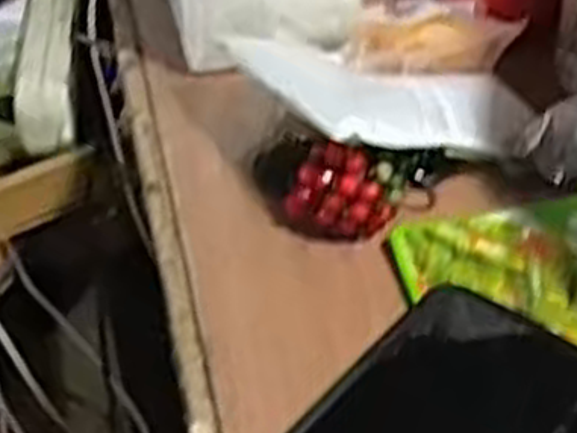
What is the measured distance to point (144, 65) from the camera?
0.62 meters

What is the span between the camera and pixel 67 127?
69.3 centimetres

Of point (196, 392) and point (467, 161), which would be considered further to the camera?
point (467, 161)

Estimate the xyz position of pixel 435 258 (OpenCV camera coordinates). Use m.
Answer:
(0.061, 0.018, 0.502)

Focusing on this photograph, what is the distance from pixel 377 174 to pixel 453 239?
43 millimetres

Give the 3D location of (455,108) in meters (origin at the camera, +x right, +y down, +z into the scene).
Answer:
(0.073, -0.047, 0.535)

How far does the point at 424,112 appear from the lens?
1.714 feet

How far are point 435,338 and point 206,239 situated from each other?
12.1cm

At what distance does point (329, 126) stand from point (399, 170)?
0.140 feet

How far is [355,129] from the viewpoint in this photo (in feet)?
1.60

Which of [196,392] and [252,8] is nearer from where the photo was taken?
[196,392]

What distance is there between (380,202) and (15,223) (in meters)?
0.29

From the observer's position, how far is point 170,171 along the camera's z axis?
1.829 feet

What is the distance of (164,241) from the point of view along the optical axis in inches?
20.74

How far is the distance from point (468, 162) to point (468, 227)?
0.137 feet

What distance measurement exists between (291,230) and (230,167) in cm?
5.0

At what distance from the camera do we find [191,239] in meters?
0.53

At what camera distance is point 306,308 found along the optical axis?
498mm

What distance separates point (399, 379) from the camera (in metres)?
0.44

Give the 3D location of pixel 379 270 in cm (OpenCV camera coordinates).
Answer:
(3.8, 2.3, 50.7)
